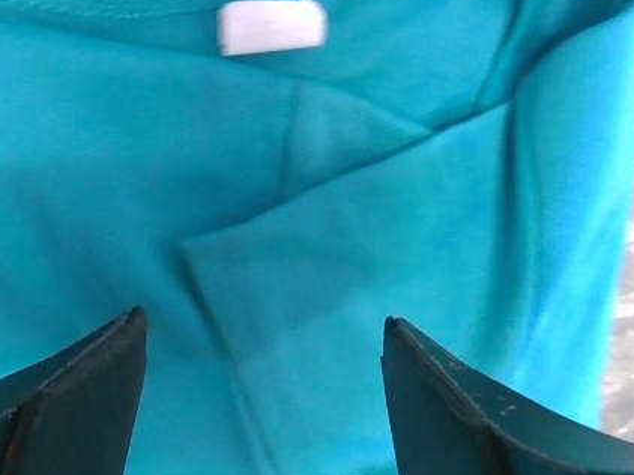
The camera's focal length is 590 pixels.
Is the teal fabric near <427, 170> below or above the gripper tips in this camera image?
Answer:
above
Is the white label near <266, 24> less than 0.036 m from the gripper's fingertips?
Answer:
no
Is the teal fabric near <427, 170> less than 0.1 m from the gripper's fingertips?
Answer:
yes
